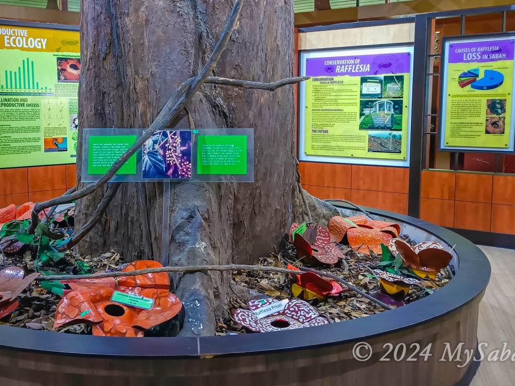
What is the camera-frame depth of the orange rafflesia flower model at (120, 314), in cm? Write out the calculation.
Edges: (54, 328), (174, 294)
Actual span across the view ≈ 39.0 cm
Span in the image = √((174 - 54)² + (328 - 294)²) = 125 px
Focal length ≈ 470 px
Depth = focal length × actual span / span in the image = 470 × 39.0 / 125 = 146.6 cm
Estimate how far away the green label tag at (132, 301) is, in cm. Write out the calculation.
Edges: (112, 294), (153, 305)
Actual span across the view ≈ 13.4 cm
Span in the image = √((153 - 112)² + (305 - 294)²) = 42 px
Depth = focal length × actual span / span in the image = 470 × 13.4 / 42 = 150.0 cm
